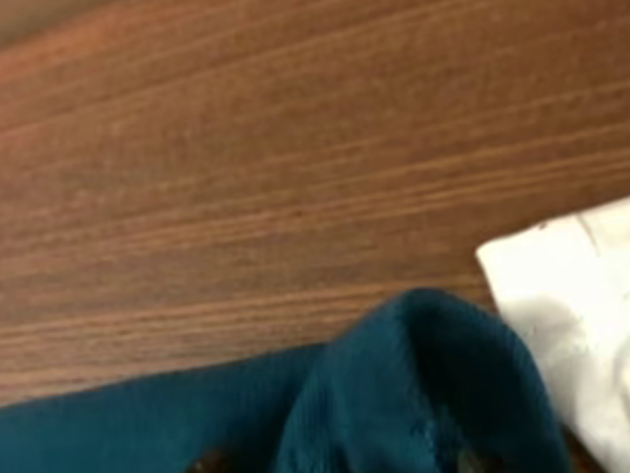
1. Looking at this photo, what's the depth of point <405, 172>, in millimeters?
It's 146 mm away.
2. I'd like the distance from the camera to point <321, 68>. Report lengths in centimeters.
About 16.9 cm.
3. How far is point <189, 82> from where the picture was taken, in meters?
Maybe 0.187 m.
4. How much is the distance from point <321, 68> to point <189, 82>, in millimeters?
Close to 40 mm.
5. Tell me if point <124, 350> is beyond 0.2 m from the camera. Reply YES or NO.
NO
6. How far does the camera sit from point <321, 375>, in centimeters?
12.4 cm.
